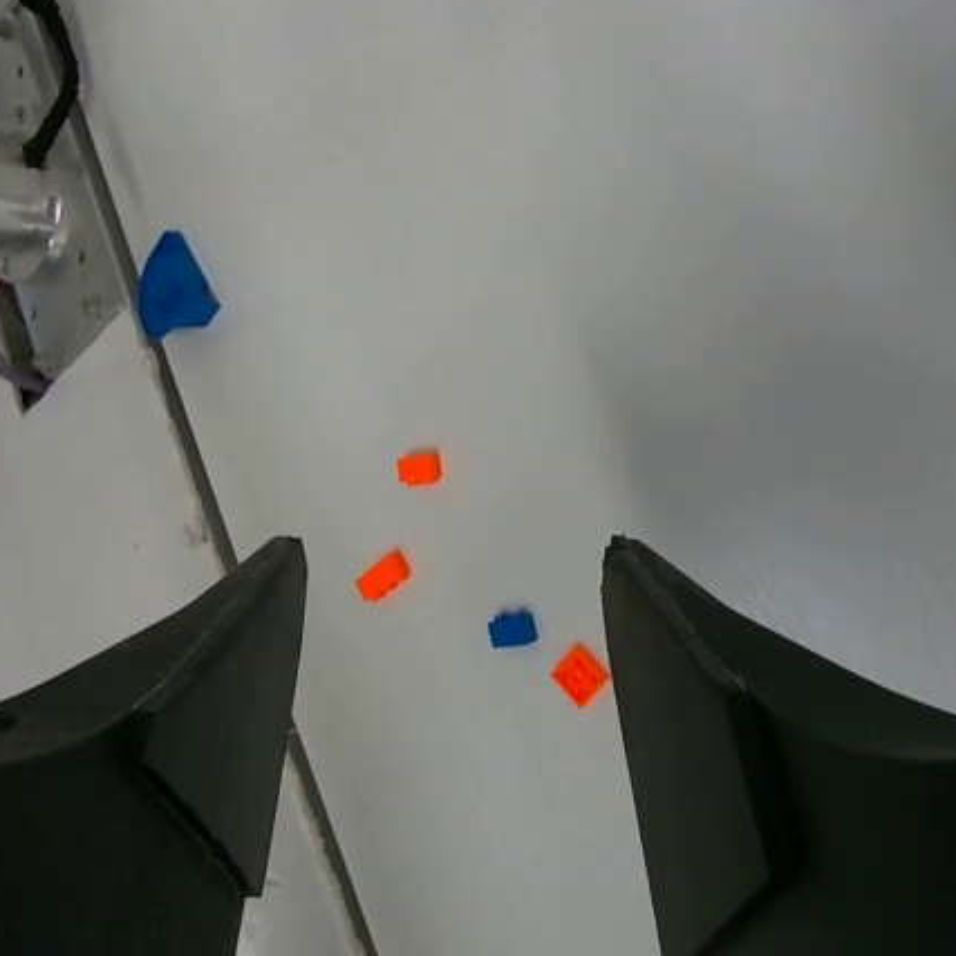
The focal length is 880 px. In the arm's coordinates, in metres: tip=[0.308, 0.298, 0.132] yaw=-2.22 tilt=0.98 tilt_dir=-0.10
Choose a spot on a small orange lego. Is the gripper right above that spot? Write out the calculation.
Small orange lego: at (390, 574)
Going straight down, the gripper lands at: (752, 472)
Gap right in the image ≈ -0.145 m
Gap up in the image ≈ -0.051 m
Image right, in the arm's axes = (cos(yaw), sin(yaw)) = (cos(-2.22), sin(-2.22)) = (-0.605, -0.797)
Image up, in the arm's axes = (-sin(yaw), cos(yaw)) = (0.797, -0.605)
Move = gap right × image right + gap up × image up = -0.145 × (-0.605, -0.797) + (-0.051) × (0.797, -0.605) = (0.047, 0.146) m
Goal = tip + move = (0.308, 0.298) + (0.047, 0.146) = (0.355, 0.444) m
Length of the move = √(0.047² + 0.146²) = 0.153 m
Lined up (within 0.02 m)? 0.153 ≥ 0.02, so no
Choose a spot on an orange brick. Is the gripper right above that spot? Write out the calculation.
Orange brick: at (419, 469)
Going straight down, the gripper lands at: (752, 472)
Gap right in the image ≈ -0.128 m
Gap up in the image ≈ -0.007 m
Image right, in the arm's axes = (cos(yaw), sin(yaw)) = (cos(-2.22), sin(-2.22)) = (-0.605, -0.797)
Image up, in the arm's axes = (-sin(yaw), cos(yaw)) = (0.797, -0.605)
Move = gap right × image right + gap up × image up = -0.128 × (-0.605, -0.797) + (-0.007) × (0.797, -0.605) = (0.072, 0.106) m
Goal = tip + move = (0.308, 0.298) + (0.072, 0.106) = (0.380, 0.404) m
Length of the move = √(0.072² + 0.106²) = 0.128 m
Lined up (within 0.02 m)? 0.128 ≥ 0.02, so no
